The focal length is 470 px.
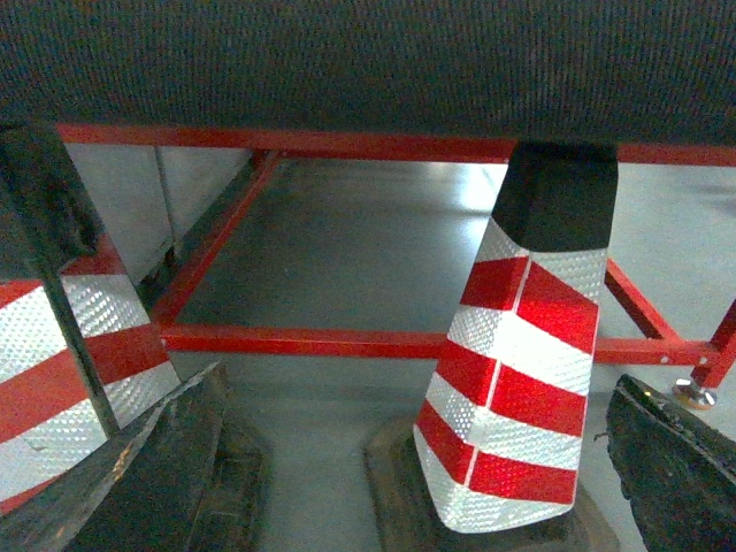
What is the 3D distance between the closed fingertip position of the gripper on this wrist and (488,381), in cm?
47.3

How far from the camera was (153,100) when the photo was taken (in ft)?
0.392

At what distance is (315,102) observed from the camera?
119 millimetres

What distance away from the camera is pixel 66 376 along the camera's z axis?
44.6cm

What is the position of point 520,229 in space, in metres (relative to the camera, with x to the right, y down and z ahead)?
(0.147, -0.059, 0.484)

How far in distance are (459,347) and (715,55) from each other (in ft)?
1.746

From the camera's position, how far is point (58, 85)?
0.378ft

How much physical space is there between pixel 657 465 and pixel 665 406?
3.1 centimetres

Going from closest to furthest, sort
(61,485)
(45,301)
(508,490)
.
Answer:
(61,485), (45,301), (508,490)

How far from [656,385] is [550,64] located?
1156mm

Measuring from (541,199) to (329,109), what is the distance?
386 mm

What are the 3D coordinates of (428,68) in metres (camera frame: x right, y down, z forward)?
(0.012, -0.051, 0.109)

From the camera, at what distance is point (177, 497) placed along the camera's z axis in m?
0.079

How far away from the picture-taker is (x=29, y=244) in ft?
1.282

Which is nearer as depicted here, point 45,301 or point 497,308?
point 45,301

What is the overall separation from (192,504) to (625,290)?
1.223 m

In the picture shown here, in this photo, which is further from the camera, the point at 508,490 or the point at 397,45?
the point at 508,490

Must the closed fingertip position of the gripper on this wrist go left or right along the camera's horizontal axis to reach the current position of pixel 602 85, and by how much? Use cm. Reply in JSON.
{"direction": "right", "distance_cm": 4.4}

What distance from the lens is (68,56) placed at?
4.32 inches

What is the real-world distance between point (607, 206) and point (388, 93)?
16.79 inches

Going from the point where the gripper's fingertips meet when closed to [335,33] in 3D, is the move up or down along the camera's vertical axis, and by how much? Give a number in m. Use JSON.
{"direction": "up", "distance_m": 0.081}

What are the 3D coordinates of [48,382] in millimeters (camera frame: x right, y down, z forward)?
(-318, 93, 445)

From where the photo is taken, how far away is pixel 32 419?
1.505 feet

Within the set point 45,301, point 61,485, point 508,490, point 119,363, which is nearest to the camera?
point 61,485

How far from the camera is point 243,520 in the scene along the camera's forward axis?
0.672 metres

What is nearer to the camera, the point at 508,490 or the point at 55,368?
the point at 55,368

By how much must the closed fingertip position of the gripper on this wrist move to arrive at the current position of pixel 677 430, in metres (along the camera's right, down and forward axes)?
(0.041, 0.002, -0.022)
